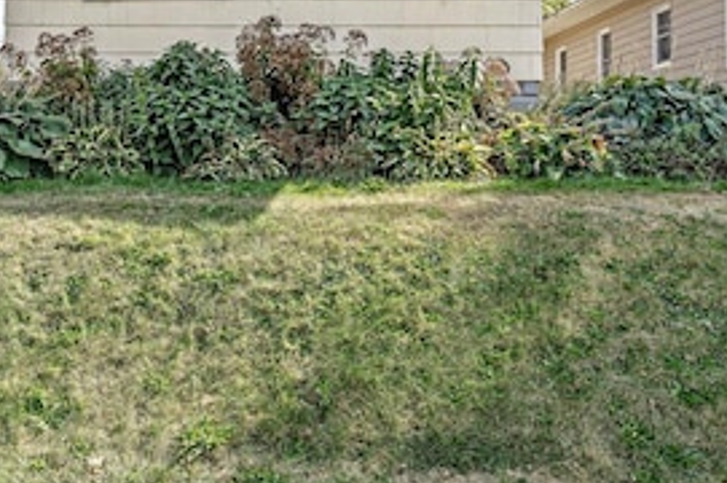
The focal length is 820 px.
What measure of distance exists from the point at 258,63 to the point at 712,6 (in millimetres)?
9803

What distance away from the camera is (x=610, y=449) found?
12.1 feet

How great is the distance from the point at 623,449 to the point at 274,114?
481 cm

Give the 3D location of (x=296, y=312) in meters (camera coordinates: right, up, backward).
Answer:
(-0.38, -0.37, -4.45)

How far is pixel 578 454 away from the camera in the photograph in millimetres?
3634

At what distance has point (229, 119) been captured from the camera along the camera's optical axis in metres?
7.11

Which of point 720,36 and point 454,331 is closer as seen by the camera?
point 454,331

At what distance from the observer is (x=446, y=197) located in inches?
236

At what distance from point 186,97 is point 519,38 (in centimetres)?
427

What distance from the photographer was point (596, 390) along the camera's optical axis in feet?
13.2

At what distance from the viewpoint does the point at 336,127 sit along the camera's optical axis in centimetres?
731

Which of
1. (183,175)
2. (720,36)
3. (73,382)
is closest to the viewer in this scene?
(73,382)

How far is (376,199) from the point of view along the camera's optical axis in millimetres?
5904

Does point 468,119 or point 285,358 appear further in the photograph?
point 468,119

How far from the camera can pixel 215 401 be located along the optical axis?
3830 millimetres

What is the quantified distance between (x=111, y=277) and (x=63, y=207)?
123 cm

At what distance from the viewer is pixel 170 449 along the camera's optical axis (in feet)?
11.5

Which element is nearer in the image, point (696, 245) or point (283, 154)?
point (696, 245)

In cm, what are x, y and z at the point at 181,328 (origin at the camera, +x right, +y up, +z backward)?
(-97, -45, -428)

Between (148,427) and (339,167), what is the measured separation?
3.68 m

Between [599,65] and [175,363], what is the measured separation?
54.2 feet

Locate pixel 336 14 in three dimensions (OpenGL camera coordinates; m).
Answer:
(-0.34, 2.69, -9.43)

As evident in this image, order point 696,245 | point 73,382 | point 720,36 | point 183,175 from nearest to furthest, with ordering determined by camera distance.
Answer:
point 73,382, point 696,245, point 183,175, point 720,36
